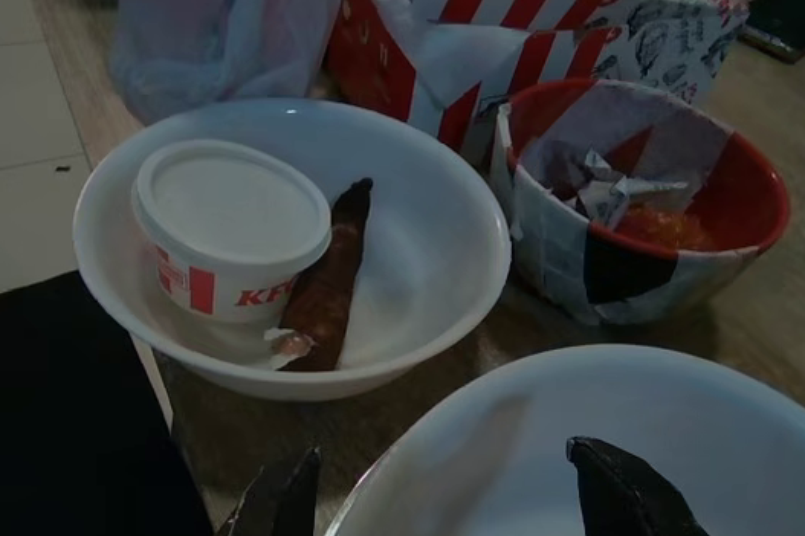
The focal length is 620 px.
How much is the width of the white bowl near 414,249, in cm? 14.0 cm
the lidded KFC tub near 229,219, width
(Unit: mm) 58 mm
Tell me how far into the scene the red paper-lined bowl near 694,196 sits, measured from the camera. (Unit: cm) 28.2 cm
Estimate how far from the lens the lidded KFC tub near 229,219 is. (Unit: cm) 20.3 cm
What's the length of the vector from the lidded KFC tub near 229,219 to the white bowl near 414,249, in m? 0.080 m
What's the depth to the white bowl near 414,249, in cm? 25.2 cm
